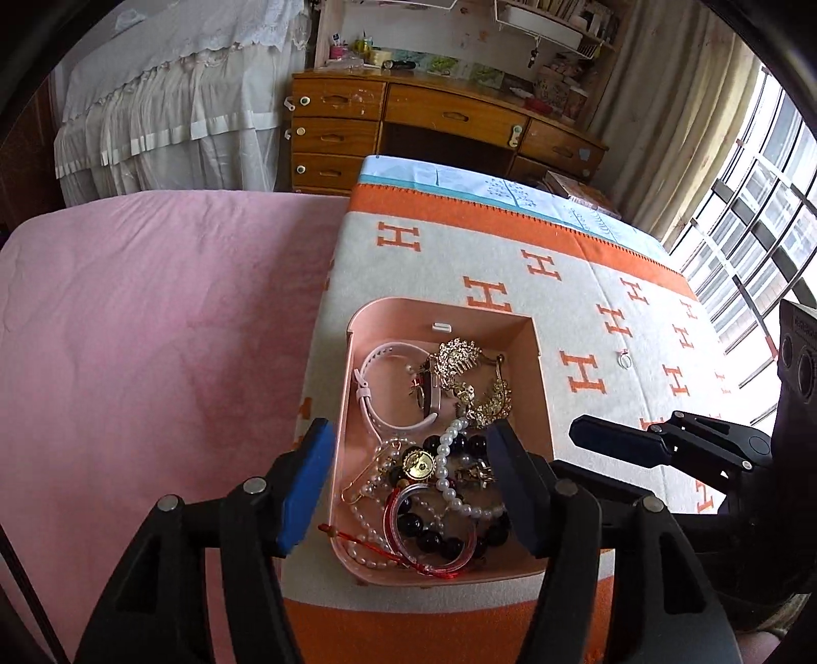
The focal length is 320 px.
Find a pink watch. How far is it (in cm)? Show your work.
Position in the image: (427, 383)
Opposite edges: (358, 402), (436, 376)
Size in the image = sqrt((436 - 358)**2 + (402 - 376)**2) = 82 px
Physical size ~ 5.4 cm
Distance = focal length * physical size / size in the image = 320 * 5.4 / 82 = 21.1 cm
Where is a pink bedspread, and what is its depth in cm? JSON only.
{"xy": [160, 316], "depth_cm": 36.3}
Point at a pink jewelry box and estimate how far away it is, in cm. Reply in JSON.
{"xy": [387, 319], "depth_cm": 22.1}
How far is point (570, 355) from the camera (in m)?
0.28
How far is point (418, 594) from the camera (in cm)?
15.0
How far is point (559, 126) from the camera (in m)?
0.82
